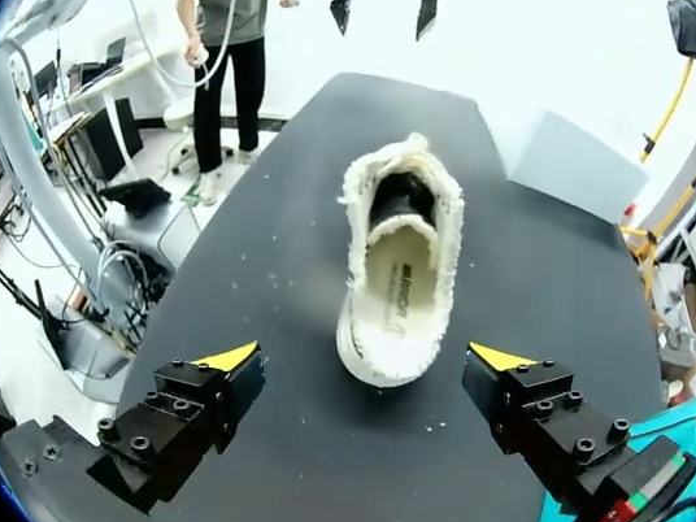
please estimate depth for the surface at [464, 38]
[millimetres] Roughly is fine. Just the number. 997
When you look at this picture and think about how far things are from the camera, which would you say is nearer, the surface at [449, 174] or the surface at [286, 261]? surface at [286, 261]
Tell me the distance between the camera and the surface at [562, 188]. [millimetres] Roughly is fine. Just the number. 347
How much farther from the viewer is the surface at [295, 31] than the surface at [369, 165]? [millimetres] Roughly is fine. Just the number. 992
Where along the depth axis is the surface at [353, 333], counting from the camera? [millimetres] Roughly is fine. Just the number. 176
